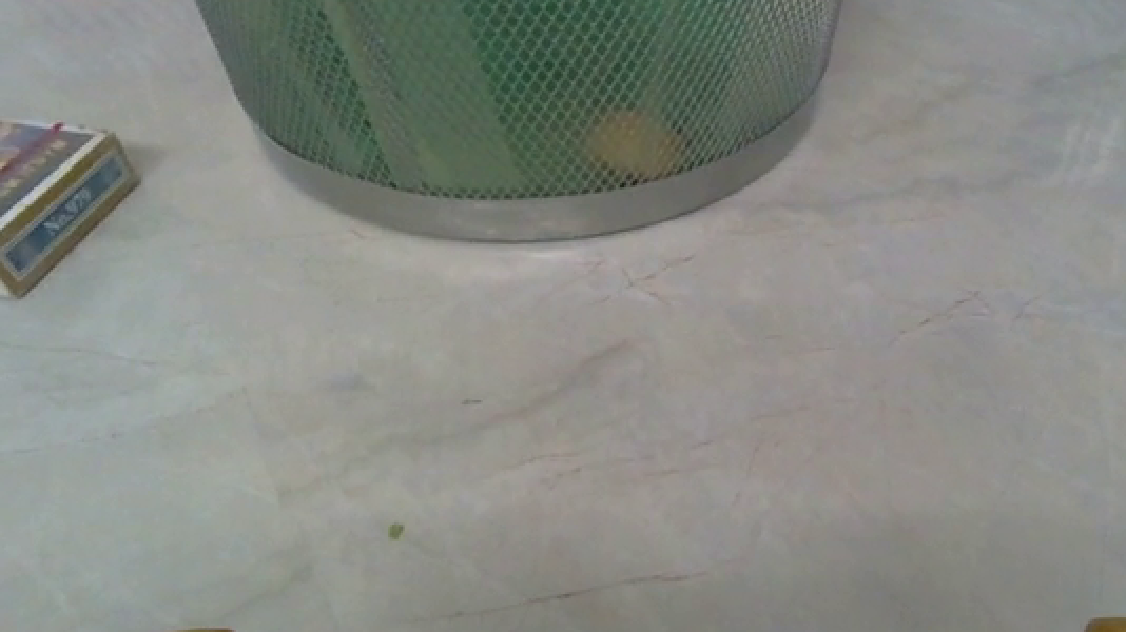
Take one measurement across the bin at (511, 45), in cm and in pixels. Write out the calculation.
Actual size ≈ 18.6 cm
Opposite edges: (216, 45), (829, 45)
Apparent size = 829 − 216 = 613 px
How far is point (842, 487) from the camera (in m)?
0.195
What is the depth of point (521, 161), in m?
0.228
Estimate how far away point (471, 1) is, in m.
0.192
